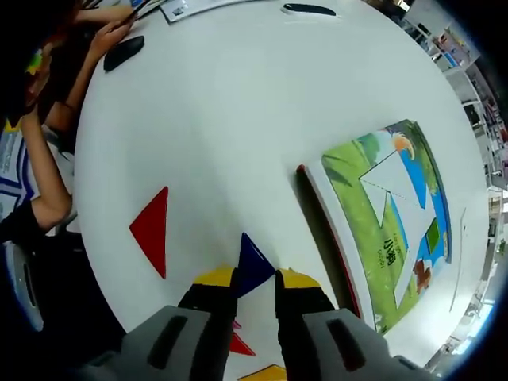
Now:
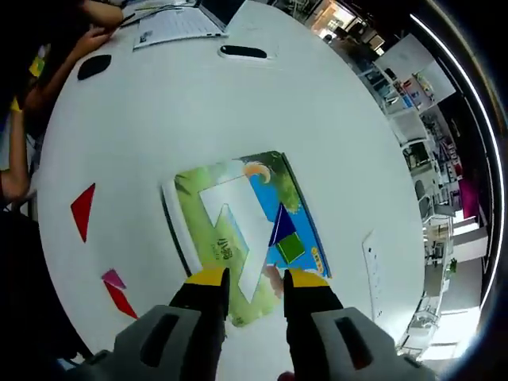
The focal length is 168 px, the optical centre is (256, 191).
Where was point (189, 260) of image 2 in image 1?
[355, 278]
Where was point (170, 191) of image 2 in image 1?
[321, 183]
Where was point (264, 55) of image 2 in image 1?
[331, 12]
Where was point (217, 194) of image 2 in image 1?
[378, 179]
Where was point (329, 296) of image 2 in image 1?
on the gripper
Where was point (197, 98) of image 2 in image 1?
[292, 54]
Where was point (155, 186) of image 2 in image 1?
[283, 174]
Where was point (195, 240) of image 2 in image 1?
[362, 250]
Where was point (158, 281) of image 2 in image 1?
hidden
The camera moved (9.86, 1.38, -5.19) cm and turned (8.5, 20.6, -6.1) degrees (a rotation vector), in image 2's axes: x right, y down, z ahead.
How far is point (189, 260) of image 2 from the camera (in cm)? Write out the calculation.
Same point in image 1: (355, 278)
Lens distortion: too large to triangulate
Depth by eye: about 15.7 cm
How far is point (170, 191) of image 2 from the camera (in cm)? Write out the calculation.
Same point in image 1: (321, 183)
Lens distortion: too large to triangulate
Depth by eye: about 17.0 cm
